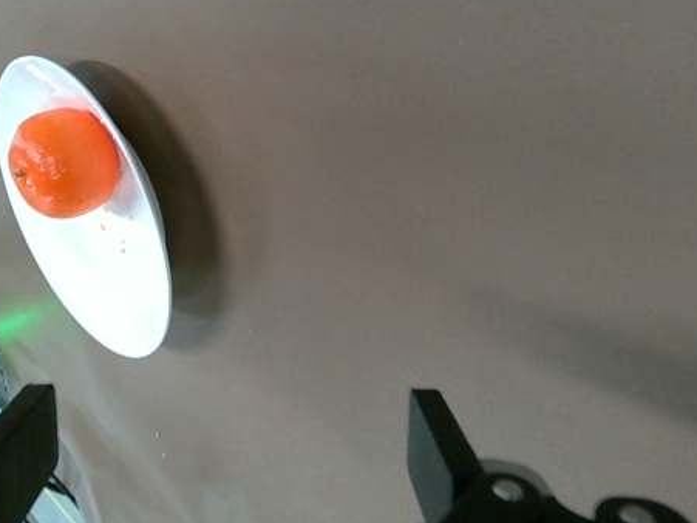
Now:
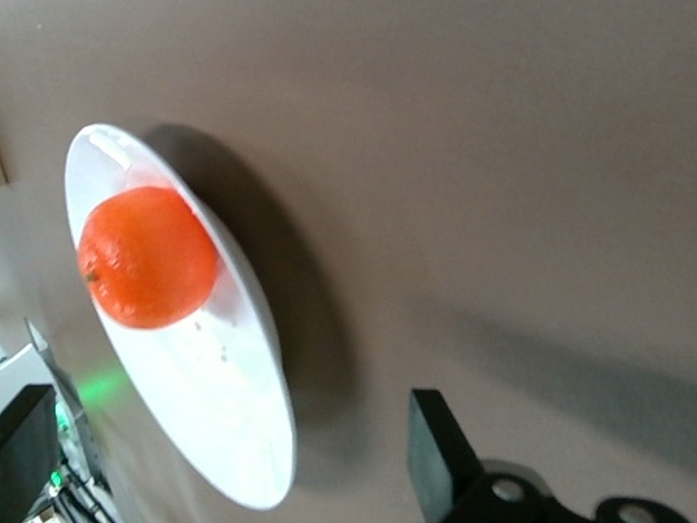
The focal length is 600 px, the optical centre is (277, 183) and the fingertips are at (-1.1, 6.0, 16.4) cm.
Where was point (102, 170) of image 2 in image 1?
[30, 97]
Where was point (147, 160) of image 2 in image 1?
[71, 85]
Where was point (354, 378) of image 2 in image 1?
[215, 247]
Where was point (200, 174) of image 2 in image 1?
[112, 101]
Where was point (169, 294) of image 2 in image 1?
[80, 189]
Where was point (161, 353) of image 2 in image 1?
[72, 250]
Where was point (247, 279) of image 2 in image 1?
[143, 179]
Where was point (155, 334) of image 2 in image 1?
[67, 225]
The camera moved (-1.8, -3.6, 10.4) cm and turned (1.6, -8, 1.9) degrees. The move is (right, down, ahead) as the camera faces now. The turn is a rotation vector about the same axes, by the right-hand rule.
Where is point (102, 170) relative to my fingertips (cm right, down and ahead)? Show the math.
Same point in image 1: (30, 97)
Lens distortion: small
Without the rotation = (30, 97) rotated by (-1.6, 8, -1.9) degrees = (122, 124)
Shift in y = 124 - 170 = -46 px
Pixels from centre = 124 - 183 = -59 px
Depth = (focal length * move down - pixels from centre * move ahead) / shift = (600 * (-3.6) - (-59) * 10.4) / (-46) = (-2160 - (-613.6)) / (-46) = -1546.4 / (-46) = 33.6 cm
Right of the camera = (x - centre x) * depth / focal length = (102 - 277) * 33.6 / 600 = -9.8 cm
Down from the camera = (y - centre y) * depth / focal length = (170 - 183) * 33.6 / 600 = -0.7 cm
From the fingertips = (right, down, depth) - fingertips = (-9.8, -0.7, 33.6) - (-1.1, 6.0, 16.4) = (-8.7, -6.7, 17.2) cm
Would the fingertips close on that exact spot? no
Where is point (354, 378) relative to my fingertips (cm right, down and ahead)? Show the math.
Same point in image 1: (215, 247)
Lens distortion: small
Without the rotation = (215, 247) rotated by (-1.6, 8, -1.9) degrees = (301, 264)
Shift in y = 264 - 378 = -114 px
Pixels from centre = 264 - 183 = 81 px
Depth = (focal length * move down - pixels from centre * move ahead) / shift = (600 * (-3.6) - 81 * 10.4) / (-114) = (-2160 - 842.4) / (-114) = -3002.4 / (-114) = 26.3 cm
Right of the camera = (x - centre x) * depth / focal length = (354 - 277) * 26.3 / 600 = 3.4 cm
Down from the camera = (y - centre y) * depth / focal length = (378 - 183) * 26.3 / 600 = 8.5 cm
From the fingertips = (right, down, depth) - fingertips = (3.4, 8.5, 26.3) - (-1.1, 6.0, 16.4) = (4.5, 2.5, 9.9) cm
Would the fingertips close on that exact spot? no
